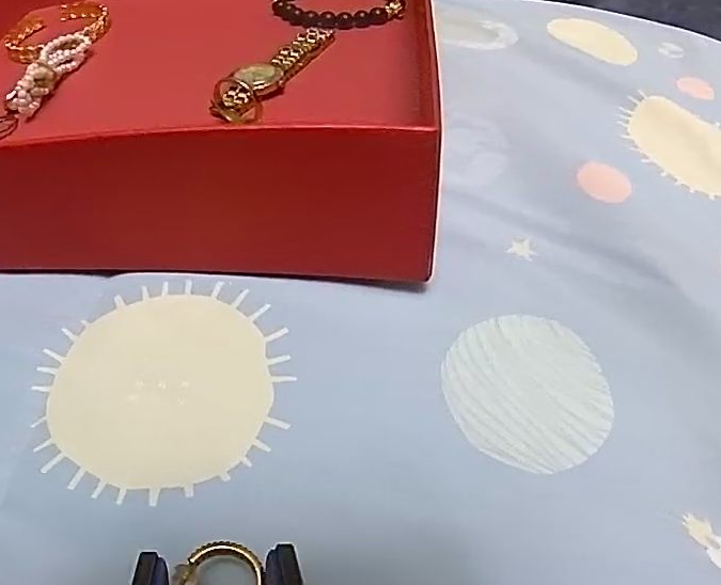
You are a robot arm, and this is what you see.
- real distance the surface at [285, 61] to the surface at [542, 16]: 14.8 cm.
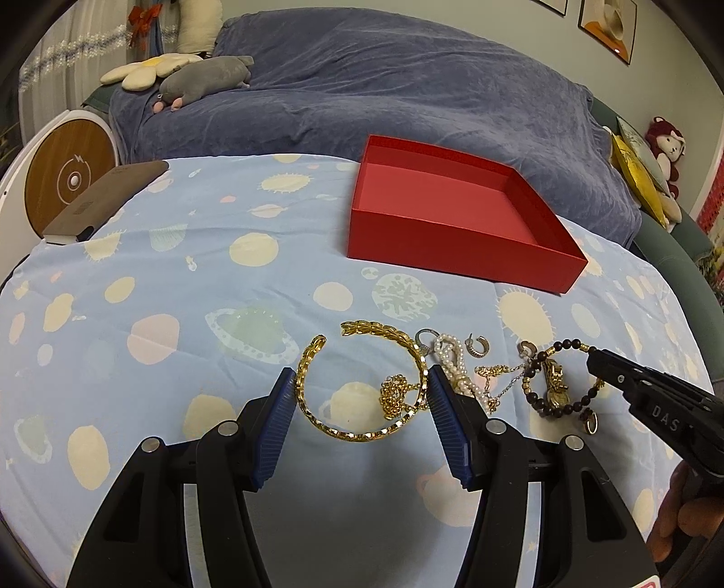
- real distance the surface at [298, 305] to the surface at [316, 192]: 17.6 cm.
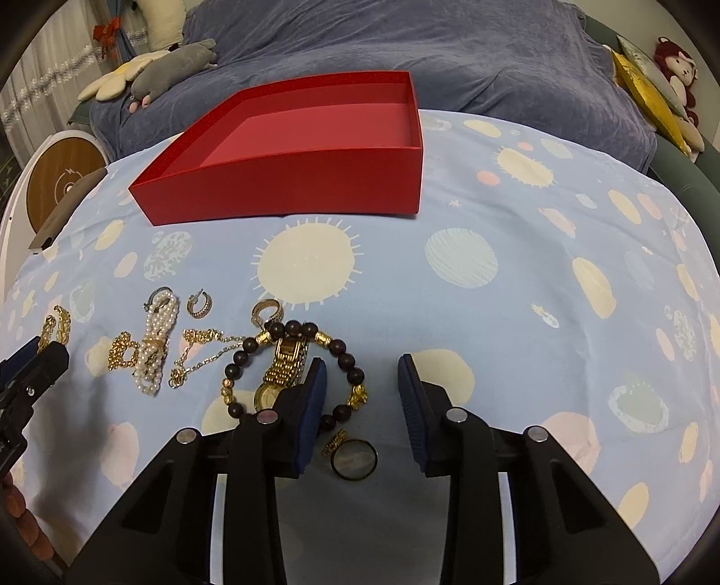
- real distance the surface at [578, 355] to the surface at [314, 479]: 15.0 cm.
